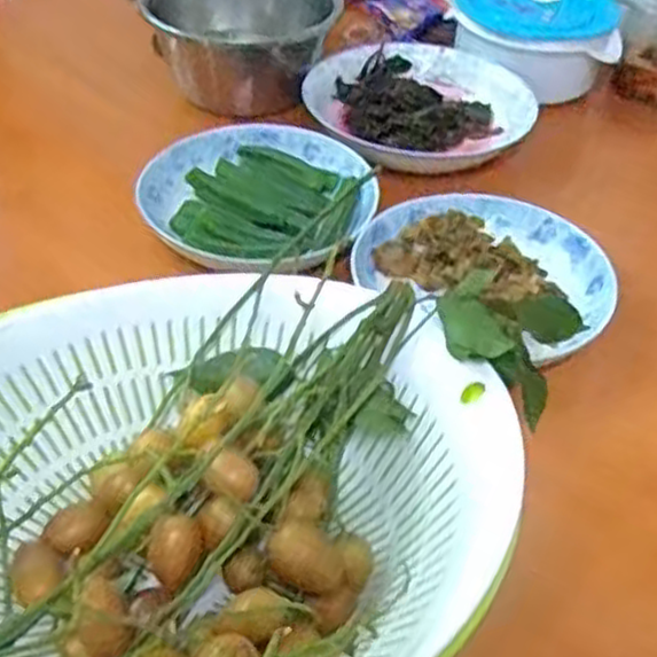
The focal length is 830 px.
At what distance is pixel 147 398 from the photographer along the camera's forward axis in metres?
0.446

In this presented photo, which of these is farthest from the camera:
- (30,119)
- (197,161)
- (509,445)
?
(30,119)

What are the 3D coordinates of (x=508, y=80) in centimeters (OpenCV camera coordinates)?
(16.2, -22.3, 75.5)

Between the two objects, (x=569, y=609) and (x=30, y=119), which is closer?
(x=569, y=609)

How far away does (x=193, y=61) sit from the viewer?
2.540ft

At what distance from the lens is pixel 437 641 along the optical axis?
0.293 m

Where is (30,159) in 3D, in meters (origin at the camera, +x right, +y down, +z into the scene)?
(-0.318, -0.180, 0.897)

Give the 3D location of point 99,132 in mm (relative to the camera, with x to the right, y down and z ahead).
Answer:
(-265, -226, 970)

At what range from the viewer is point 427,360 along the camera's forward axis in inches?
15.73

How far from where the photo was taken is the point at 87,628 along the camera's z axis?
33.9 centimetres

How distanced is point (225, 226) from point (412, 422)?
0.247 metres

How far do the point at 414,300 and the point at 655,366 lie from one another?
224 millimetres

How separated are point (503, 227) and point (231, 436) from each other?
0.321 m

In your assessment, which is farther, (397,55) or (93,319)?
(397,55)

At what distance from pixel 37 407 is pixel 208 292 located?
0.104 m

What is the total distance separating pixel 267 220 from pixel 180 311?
0.573 ft

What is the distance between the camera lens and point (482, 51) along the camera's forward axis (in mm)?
784

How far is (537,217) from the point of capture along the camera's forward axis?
0.618 metres

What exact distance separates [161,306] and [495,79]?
0.456 m

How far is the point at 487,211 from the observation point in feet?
2.057

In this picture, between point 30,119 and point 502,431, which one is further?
point 30,119

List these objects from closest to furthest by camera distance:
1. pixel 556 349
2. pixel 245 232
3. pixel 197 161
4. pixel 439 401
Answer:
pixel 439 401 < pixel 556 349 < pixel 245 232 < pixel 197 161

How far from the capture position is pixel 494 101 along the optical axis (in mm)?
758
